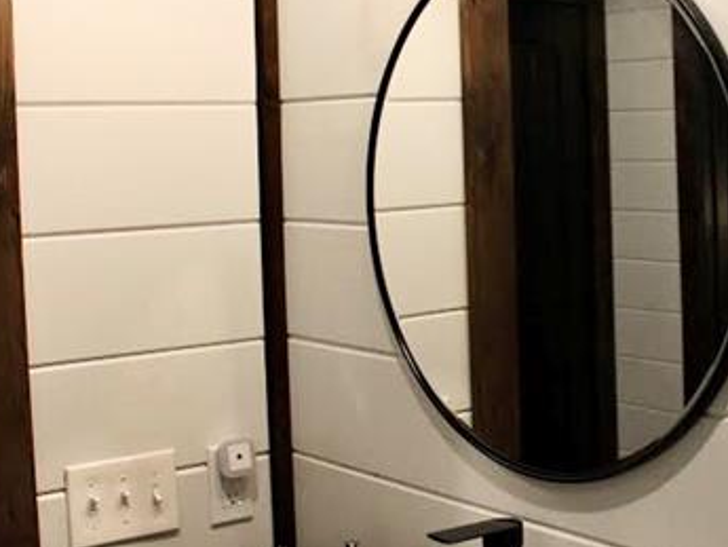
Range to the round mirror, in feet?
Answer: 7.9
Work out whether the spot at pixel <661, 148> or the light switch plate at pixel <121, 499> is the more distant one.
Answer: light switch plate at pixel <121, 499>
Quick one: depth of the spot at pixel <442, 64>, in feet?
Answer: 8.4
